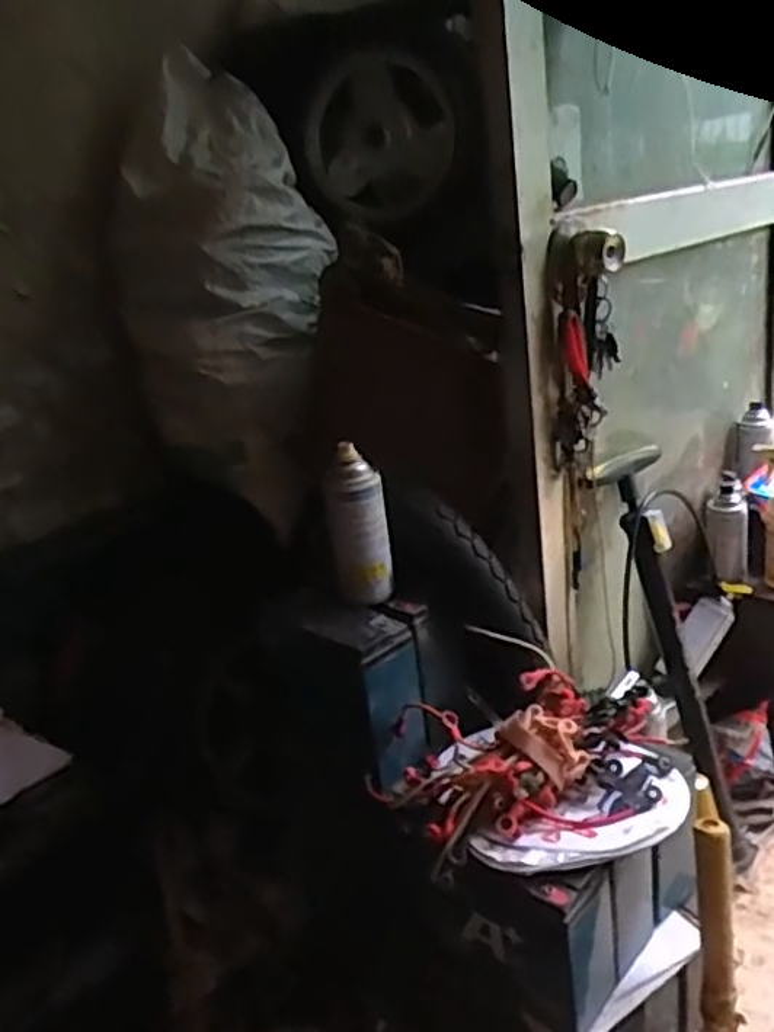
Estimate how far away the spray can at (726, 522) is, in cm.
128.2
